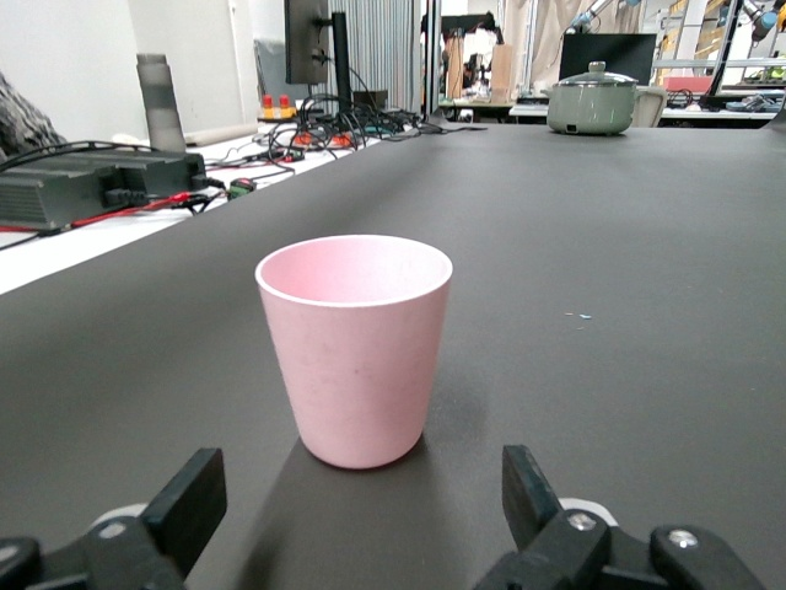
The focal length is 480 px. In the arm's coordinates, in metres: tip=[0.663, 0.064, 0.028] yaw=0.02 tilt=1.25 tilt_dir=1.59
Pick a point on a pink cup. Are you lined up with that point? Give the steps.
Pink cup: at (339, 377)
Spot straight below the gripper: (370, 526)
Error right in the picture: about -0.010 m
Error up in the picture: about 0.020 m
Picture right, in the arm's axes = (cos(yaw), sin(yaw)) = (cos(0.02), sin(0.02)) = (1.000, 0.020)
Picture up, in the arm's axes = (-sin(yaw), cos(yaw)) = (-0.020, 1.000)
Move = error right * picture right + error up * picture up = -0.010 * (1.000, 0.020) + 0.020 * (-0.020, 1.000) = (-0.010, 0.020) m
New position = tip + move = (0.663, 0.064) + (-0.010, 0.020) = (0.653, 0.084) m
Distance to move = sqrt((-0.010)^2 + 0.020^2) = 0.022 m
Lined up (within 0.02 m)? 0.022 >= 0.02, so no
